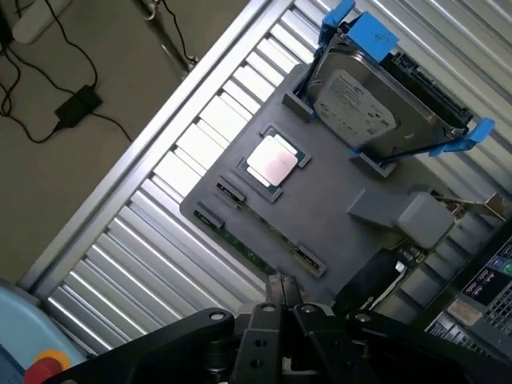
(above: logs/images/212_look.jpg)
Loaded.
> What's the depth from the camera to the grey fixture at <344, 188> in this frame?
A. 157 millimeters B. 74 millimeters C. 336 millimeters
C
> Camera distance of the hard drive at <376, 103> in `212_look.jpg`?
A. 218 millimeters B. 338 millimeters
A
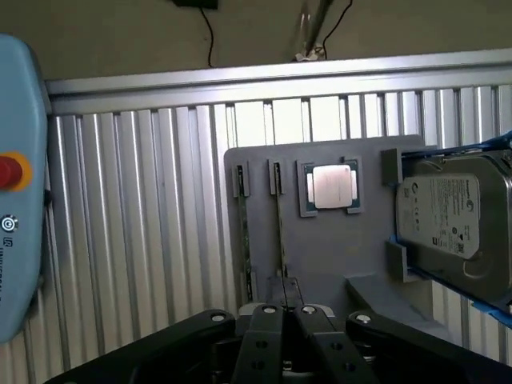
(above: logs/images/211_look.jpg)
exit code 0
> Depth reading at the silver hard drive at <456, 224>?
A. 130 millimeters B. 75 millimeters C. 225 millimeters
C
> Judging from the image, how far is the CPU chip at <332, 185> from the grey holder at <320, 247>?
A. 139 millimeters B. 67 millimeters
B
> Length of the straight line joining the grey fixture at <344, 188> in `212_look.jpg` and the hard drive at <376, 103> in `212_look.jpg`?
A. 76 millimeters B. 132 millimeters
B
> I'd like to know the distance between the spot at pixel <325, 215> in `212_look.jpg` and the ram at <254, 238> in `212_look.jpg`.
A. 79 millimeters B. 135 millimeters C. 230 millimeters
A
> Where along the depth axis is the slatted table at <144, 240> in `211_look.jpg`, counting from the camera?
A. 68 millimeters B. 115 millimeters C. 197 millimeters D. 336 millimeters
D
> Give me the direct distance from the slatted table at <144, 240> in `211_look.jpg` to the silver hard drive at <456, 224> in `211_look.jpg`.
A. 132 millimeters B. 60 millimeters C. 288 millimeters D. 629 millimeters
C
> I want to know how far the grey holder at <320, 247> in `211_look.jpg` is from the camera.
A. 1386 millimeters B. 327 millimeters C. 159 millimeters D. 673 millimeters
B
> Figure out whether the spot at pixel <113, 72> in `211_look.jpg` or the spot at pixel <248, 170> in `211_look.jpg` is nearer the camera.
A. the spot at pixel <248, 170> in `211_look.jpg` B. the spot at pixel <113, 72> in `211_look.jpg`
A
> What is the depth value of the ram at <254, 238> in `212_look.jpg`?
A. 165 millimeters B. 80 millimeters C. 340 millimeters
C
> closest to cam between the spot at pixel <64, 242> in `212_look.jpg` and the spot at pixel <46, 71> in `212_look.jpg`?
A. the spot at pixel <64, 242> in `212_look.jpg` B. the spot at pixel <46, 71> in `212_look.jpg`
A
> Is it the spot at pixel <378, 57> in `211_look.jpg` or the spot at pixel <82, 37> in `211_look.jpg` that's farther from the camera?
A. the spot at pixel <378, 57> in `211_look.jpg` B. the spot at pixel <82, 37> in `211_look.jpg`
B
